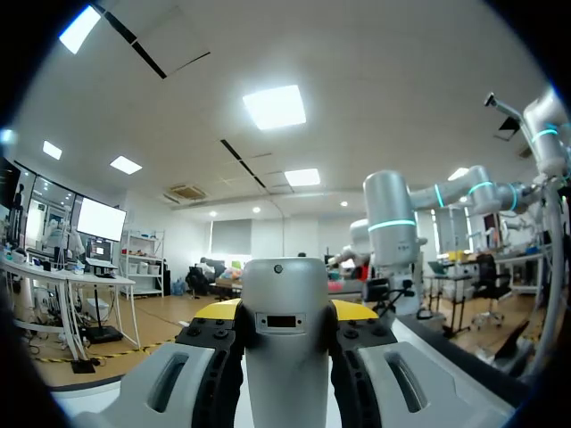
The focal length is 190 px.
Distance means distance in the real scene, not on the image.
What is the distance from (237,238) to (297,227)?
174.2 centimetres

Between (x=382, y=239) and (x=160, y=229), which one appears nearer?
(x=382, y=239)

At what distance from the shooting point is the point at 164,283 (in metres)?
4.04

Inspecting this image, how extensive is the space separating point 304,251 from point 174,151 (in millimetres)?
3893

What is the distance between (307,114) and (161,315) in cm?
377.5

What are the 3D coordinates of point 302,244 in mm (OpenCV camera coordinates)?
(322, 648, 5054)

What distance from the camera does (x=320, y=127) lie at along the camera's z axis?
2215mm

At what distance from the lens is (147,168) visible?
9.020 ft

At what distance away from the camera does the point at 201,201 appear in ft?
15.24

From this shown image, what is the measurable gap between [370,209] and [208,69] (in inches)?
75.65

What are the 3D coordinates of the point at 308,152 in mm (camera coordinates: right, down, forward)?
(282, -1065, 2783)

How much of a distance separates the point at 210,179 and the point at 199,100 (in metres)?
2.06

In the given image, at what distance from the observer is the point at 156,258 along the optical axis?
3896 mm

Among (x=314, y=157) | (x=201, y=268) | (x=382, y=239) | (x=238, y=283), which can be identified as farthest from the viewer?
(x=201, y=268)

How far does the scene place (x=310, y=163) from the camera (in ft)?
10.22

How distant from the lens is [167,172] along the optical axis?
302.5cm

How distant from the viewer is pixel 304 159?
2981 mm

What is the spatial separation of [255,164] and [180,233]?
3.53 m

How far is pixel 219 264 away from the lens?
498.3 centimetres

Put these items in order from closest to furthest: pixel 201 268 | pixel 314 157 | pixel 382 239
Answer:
pixel 382 239
pixel 314 157
pixel 201 268

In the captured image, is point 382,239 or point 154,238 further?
point 154,238

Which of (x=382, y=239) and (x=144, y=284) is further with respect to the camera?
(x=144, y=284)

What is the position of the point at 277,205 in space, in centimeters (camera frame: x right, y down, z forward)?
(-30.8, -38.7, 480.1)
